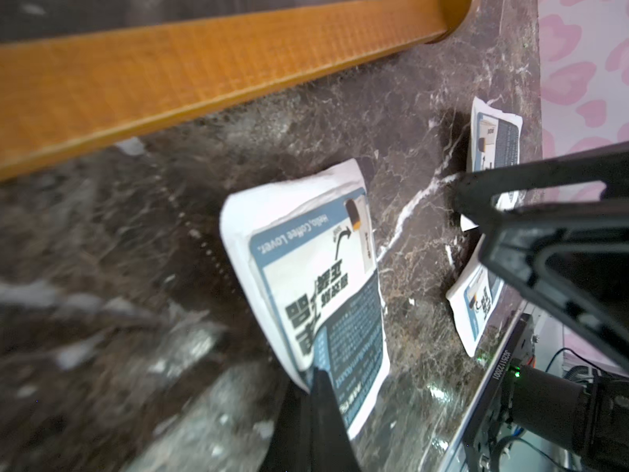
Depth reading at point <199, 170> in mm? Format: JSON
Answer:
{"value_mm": 94}
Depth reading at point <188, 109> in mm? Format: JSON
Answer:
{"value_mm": 69}
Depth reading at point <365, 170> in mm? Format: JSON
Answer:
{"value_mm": 148}
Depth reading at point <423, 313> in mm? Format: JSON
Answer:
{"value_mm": 199}
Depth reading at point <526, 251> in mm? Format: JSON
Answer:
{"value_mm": 79}
